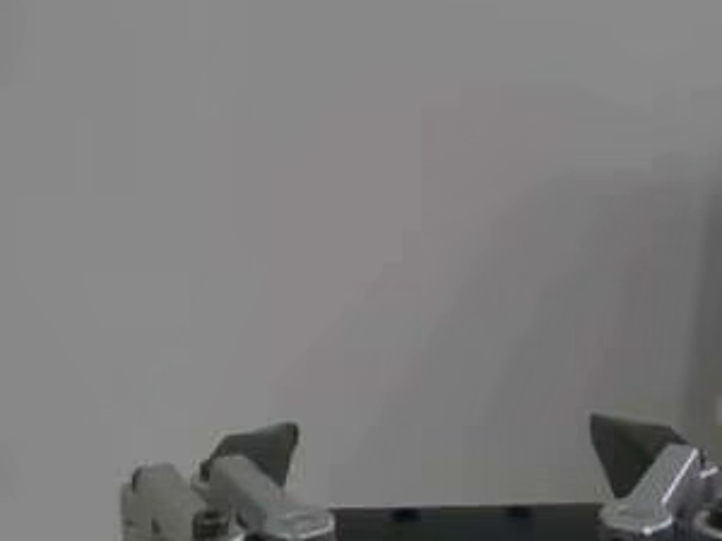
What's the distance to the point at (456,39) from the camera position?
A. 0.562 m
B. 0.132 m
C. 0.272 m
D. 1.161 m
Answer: A.
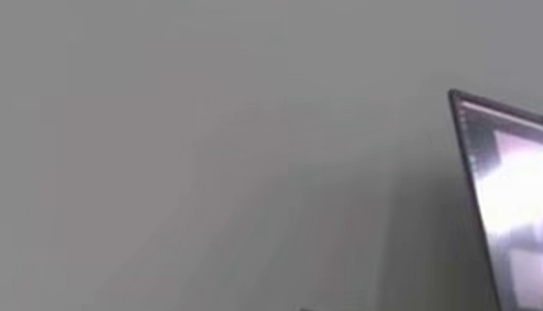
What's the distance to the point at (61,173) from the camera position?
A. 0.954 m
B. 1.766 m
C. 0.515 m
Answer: C.
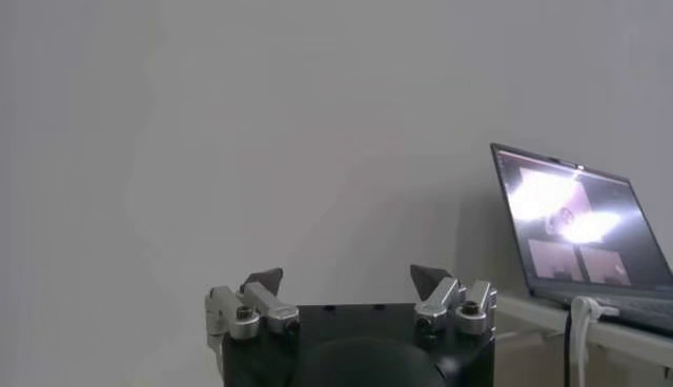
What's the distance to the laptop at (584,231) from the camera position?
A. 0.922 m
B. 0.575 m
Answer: B.
